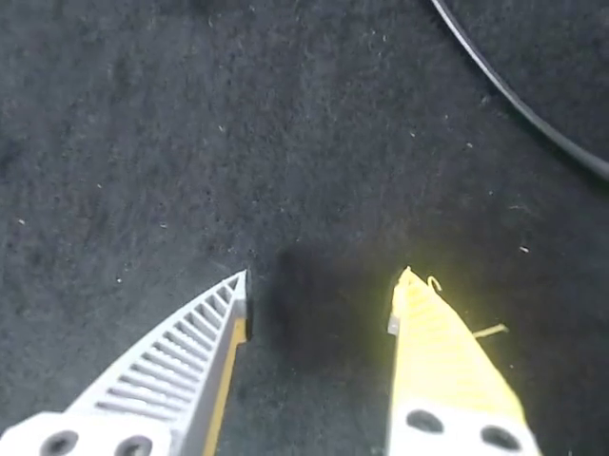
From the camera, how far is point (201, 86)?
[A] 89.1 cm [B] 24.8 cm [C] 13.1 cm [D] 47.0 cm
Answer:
[C] 13.1 cm
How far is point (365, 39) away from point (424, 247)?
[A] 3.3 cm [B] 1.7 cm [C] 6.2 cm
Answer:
[C] 6.2 cm
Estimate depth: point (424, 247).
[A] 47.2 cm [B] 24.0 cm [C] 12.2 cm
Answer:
[C] 12.2 cm
